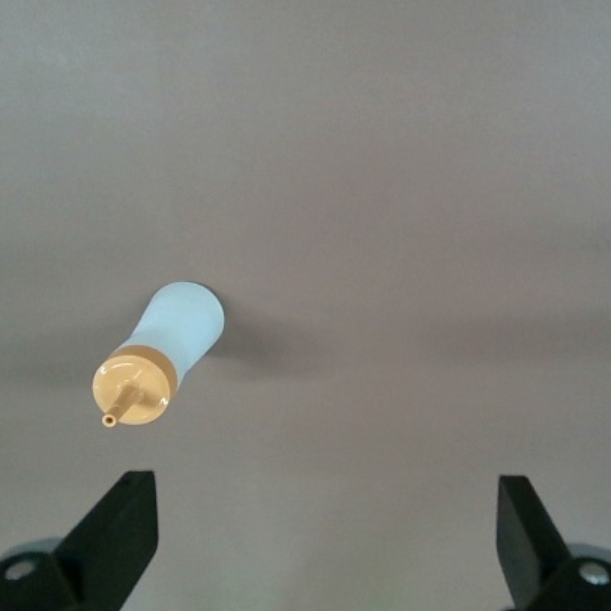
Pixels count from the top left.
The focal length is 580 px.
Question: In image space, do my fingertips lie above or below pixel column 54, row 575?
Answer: above

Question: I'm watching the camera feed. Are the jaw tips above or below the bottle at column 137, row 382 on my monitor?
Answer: below

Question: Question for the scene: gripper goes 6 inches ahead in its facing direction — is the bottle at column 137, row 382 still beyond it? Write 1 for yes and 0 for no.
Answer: 1

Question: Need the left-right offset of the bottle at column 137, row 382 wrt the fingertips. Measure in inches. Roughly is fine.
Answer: 6 inches left

